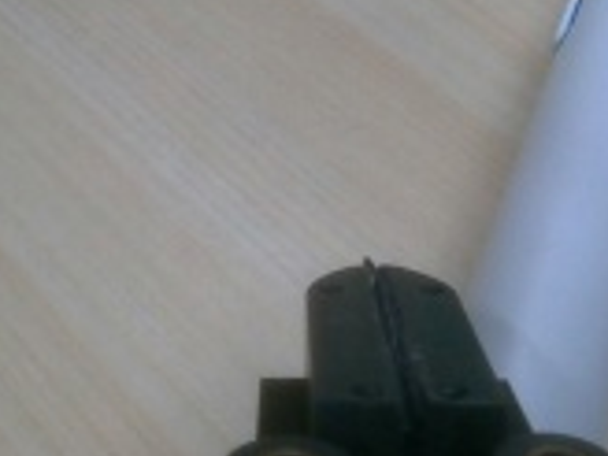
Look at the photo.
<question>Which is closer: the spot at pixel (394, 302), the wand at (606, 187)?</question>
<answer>spot at pixel (394, 302)</answer>
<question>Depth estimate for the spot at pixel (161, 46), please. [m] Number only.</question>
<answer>0.169</answer>
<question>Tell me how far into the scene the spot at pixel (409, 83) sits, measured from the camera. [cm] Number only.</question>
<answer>16.2</answer>
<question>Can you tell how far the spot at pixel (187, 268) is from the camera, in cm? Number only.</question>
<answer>14.4</answer>
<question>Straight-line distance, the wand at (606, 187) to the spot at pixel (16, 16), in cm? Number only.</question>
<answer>12.5</answer>
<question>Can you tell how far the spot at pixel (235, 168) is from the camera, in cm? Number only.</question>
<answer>15.4</answer>
